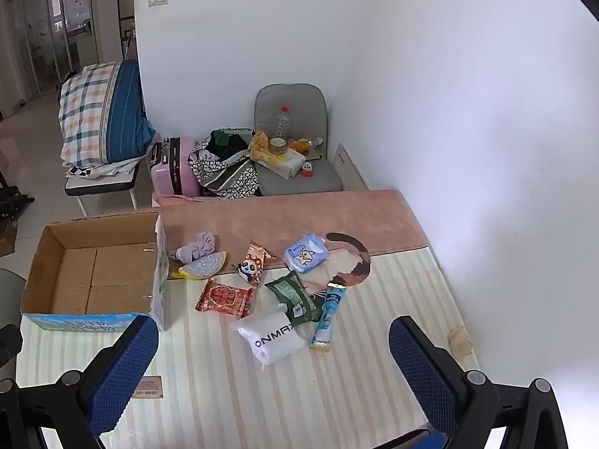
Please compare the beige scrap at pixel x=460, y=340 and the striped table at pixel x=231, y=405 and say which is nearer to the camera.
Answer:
the striped table
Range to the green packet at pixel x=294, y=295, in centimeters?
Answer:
60.7 cm
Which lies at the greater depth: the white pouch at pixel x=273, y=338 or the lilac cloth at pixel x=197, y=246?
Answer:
the lilac cloth
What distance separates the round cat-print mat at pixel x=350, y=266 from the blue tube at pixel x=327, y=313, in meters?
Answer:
0.166 m
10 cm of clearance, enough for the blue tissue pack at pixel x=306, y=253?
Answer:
yes
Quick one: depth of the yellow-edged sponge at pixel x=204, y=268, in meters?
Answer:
0.632 m
